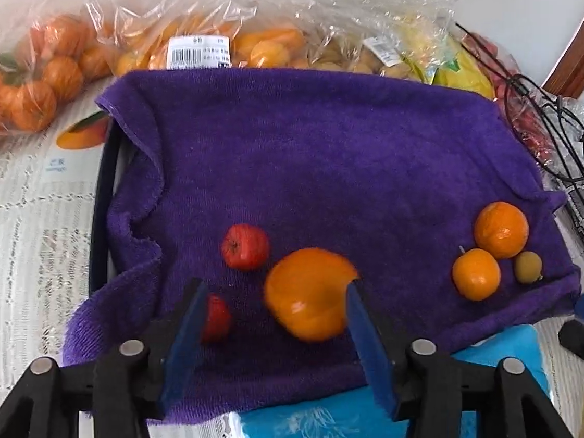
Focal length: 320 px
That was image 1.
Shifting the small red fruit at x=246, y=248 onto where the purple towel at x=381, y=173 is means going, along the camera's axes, 0.09m right, 0.04m up and 0.07m forward.
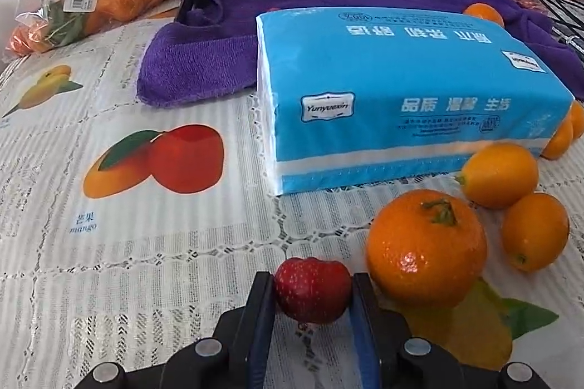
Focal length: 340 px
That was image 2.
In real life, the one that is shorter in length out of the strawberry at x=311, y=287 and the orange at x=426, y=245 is the strawberry.
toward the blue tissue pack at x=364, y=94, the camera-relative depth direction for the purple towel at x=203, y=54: closer
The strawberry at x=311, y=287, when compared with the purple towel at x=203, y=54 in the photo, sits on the right.
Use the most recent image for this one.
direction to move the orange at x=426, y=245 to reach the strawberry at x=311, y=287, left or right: left
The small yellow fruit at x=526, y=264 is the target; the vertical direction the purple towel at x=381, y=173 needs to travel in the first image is down.
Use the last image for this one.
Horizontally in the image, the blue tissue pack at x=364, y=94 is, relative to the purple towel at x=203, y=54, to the right.
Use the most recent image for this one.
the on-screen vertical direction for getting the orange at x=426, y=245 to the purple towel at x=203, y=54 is up
